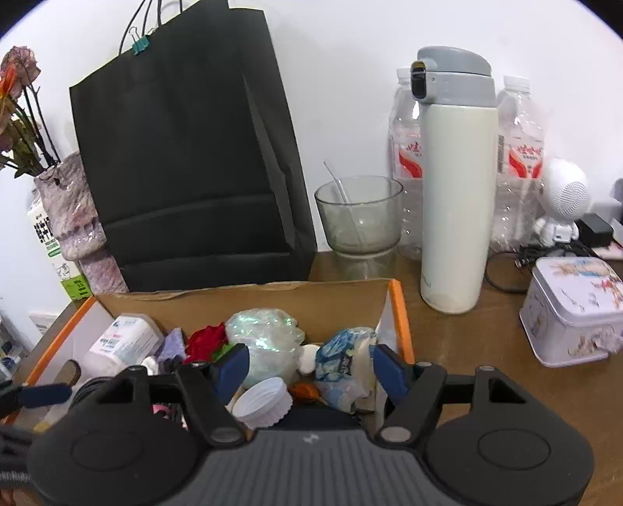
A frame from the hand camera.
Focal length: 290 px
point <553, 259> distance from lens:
194 mm
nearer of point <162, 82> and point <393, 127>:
point <162, 82>
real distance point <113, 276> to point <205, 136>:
283 mm
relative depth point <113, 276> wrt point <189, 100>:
164 mm
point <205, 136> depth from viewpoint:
223 mm
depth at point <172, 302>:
241 mm
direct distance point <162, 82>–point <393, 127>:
245 mm
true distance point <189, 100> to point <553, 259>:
357 mm
